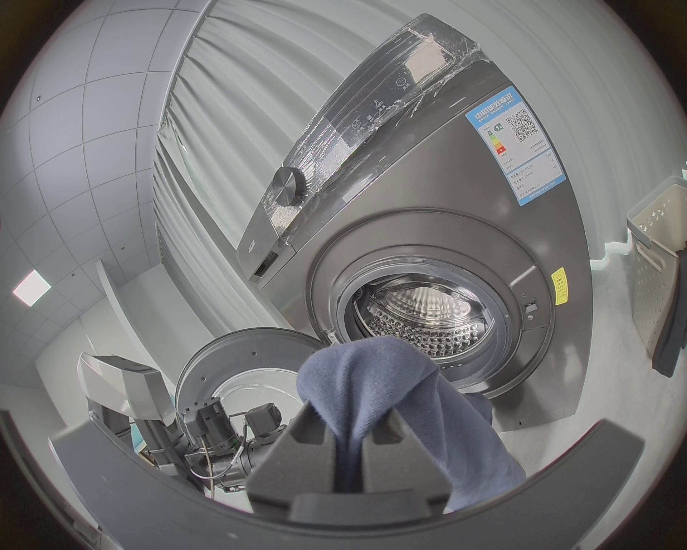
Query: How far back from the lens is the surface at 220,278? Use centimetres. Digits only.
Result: 146.4
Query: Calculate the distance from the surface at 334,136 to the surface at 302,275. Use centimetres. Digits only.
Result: 24.5
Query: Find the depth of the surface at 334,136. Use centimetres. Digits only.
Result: 19.7
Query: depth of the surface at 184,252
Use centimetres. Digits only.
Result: 169.1
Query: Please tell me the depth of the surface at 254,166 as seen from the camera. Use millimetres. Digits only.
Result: 935
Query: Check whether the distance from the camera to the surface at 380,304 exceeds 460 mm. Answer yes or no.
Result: yes
